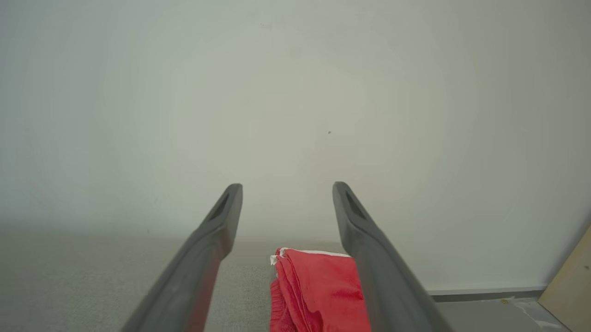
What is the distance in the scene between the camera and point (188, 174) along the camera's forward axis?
1.781 ft

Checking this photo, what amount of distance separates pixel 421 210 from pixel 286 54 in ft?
1.77

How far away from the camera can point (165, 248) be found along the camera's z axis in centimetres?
40.7

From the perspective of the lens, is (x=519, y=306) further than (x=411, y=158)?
Yes

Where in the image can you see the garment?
(319, 290)

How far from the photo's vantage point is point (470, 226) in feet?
2.22

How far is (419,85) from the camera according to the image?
0.52 metres

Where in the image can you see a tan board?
(569, 281)

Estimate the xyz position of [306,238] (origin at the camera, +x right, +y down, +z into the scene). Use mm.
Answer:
(27, 156, 633)

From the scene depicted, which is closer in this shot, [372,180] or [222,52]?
[222,52]

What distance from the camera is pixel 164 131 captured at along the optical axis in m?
0.50

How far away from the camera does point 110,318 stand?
266mm

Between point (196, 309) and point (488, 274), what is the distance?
1.02 m

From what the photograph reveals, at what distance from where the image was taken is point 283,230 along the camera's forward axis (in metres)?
0.62

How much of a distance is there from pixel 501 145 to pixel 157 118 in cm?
86.2

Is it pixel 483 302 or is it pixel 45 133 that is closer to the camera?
pixel 45 133

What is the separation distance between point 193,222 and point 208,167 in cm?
16.0

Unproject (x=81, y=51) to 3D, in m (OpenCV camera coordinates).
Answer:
(-0.440, -0.268, 0.433)

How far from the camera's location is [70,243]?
0.38 metres
